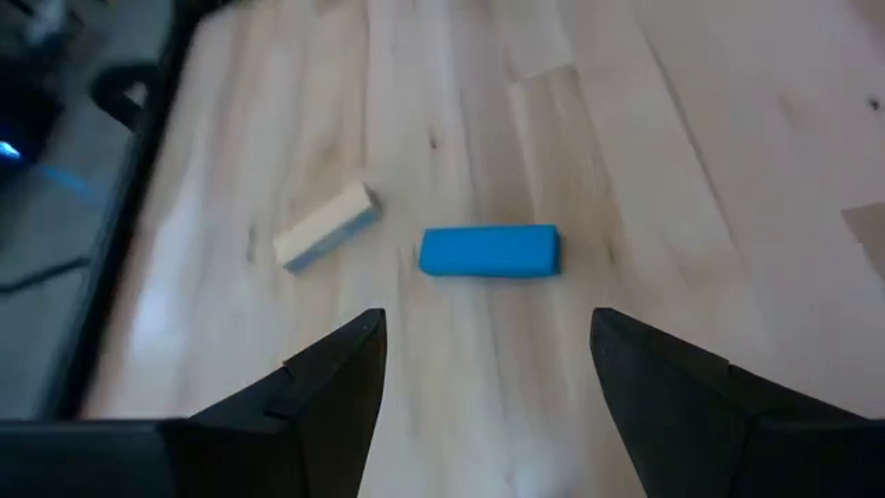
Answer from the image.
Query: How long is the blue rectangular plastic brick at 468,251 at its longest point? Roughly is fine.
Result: 0.08 metres.
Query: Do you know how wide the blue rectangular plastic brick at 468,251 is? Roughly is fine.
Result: 0.03 metres.
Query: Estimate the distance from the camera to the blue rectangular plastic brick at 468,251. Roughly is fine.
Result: 0.24 metres.
